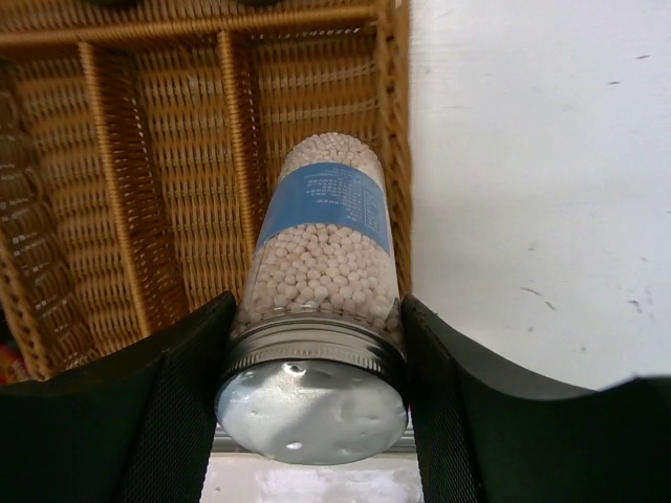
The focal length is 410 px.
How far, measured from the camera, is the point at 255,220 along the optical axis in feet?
0.90

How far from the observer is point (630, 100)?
28.3 centimetres

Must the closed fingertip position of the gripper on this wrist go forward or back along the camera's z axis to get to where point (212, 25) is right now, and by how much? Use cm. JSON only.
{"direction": "forward", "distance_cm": 7.8}

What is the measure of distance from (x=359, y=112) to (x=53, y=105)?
225 millimetres

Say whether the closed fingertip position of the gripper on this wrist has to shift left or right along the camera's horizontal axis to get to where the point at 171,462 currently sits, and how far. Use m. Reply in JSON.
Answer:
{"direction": "left", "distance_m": 0.030}

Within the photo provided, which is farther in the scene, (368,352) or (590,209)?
(590,209)

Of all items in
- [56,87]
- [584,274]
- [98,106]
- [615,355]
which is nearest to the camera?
[98,106]

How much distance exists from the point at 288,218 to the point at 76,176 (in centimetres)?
25.7

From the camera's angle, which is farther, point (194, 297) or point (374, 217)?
point (194, 297)

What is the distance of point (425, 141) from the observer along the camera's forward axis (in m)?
0.30

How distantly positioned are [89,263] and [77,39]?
0.586 ft

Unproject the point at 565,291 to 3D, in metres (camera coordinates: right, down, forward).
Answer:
(0.189, 0.028, 0.335)

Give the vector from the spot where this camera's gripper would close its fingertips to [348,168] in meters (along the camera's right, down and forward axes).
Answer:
(0.012, -0.055, 0.026)

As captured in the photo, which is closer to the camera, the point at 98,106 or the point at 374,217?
the point at 374,217

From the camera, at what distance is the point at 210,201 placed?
0.32 meters

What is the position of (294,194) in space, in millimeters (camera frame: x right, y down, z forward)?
(-16, -25, 162)

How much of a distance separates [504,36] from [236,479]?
0.46 m

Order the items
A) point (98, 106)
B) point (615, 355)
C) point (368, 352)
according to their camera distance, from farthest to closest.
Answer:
point (615, 355) > point (98, 106) > point (368, 352)

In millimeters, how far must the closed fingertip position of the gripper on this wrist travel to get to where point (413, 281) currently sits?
203

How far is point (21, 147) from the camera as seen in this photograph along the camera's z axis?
0.30m

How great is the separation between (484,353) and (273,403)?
5.3 cm

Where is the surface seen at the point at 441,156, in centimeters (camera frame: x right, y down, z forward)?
(7.9, -7.5, 30.4)

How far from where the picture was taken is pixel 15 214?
0.972 feet

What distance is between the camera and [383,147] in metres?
0.25

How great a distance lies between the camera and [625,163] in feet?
0.98

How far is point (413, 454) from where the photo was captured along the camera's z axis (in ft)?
1.31

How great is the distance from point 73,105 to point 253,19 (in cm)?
16.6
